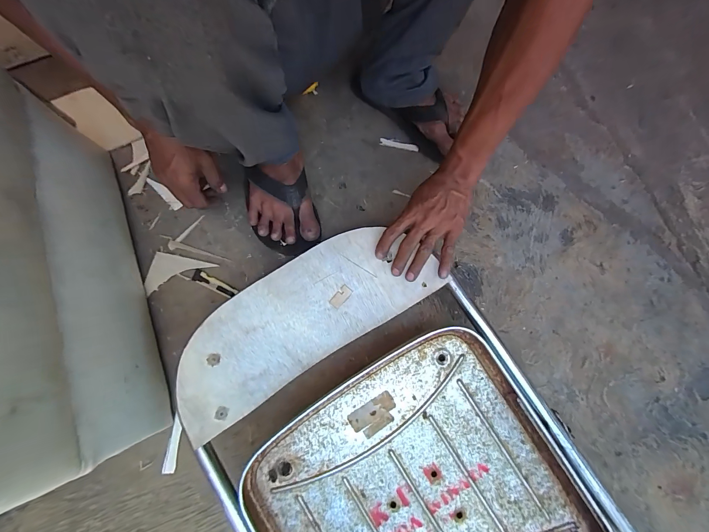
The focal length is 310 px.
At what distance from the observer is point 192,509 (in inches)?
17.81

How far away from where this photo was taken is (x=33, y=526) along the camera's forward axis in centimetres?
44.2

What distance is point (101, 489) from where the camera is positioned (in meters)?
0.466

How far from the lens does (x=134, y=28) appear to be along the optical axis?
145mm

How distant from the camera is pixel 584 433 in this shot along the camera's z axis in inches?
18.46

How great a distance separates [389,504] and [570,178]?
0.614 m

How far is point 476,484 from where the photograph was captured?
1.348ft

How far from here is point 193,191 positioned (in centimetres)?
46.0

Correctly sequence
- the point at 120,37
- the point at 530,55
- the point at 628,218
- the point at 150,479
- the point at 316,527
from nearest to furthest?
the point at 120,37, the point at 530,55, the point at 316,527, the point at 150,479, the point at 628,218

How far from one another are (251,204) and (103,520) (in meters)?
0.517

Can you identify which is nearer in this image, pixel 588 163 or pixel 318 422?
pixel 318 422

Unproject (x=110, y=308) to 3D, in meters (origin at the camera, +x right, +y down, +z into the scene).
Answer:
(-0.329, 0.057, 0.414)

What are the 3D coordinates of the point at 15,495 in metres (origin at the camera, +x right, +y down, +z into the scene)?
(-0.277, 0.187, 0.250)

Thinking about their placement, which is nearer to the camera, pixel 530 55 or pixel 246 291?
pixel 530 55

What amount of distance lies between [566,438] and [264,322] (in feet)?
1.478

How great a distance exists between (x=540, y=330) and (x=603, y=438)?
0.585 feet

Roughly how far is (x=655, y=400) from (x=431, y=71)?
2.110 ft

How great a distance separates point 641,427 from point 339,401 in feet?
1.537

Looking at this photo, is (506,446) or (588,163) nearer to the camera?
(506,446)

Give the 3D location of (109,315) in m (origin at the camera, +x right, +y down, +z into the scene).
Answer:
(-0.326, 0.066, 0.409)

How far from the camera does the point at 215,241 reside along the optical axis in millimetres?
550

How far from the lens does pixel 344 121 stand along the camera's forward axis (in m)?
0.587

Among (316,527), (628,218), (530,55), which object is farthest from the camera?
(628,218)
